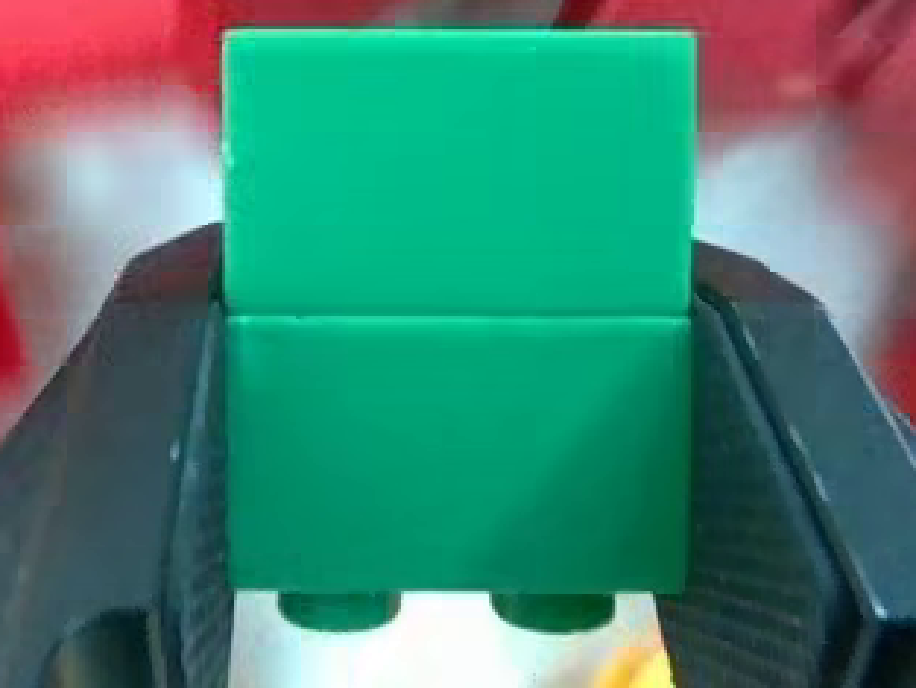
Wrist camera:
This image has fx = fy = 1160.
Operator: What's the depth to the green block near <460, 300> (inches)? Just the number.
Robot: 3.1
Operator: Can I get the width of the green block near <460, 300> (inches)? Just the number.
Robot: 1.2
